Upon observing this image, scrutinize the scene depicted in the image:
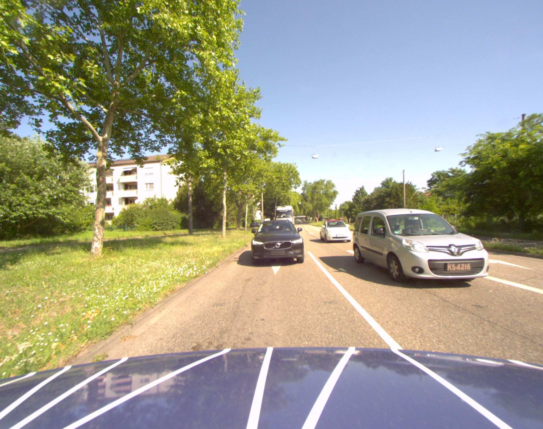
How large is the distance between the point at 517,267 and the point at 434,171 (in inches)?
2381

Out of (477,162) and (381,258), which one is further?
(477,162)

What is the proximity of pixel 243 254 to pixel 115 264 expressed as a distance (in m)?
5.87

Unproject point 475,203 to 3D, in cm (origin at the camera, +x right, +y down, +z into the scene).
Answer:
(1787, -94, 2133)

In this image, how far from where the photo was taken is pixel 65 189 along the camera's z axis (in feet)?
69.7

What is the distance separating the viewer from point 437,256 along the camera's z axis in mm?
5203

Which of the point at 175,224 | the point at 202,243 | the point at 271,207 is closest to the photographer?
the point at 202,243

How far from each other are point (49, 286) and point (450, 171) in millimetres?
69378

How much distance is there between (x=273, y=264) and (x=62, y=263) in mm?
8248

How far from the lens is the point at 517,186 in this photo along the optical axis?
59.1ft

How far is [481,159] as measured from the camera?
75.0 feet

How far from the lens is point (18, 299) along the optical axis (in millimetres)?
5021

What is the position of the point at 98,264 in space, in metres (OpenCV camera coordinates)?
(-6.37, 1.85, 8.83)

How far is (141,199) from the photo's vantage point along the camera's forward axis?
44.5 metres

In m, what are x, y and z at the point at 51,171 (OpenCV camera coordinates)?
(-18.71, -3.63, 20.77)

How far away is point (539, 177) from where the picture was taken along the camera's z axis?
1770 cm

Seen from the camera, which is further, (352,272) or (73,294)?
(352,272)

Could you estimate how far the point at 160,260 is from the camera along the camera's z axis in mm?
9746

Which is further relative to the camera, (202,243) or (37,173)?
(37,173)

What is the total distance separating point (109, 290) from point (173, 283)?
4.72 ft

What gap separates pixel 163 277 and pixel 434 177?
66.9 m

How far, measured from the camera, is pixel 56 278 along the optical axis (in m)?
6.57

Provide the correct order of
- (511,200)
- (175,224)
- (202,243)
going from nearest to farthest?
(202,243) < (511,200) < (175,224)
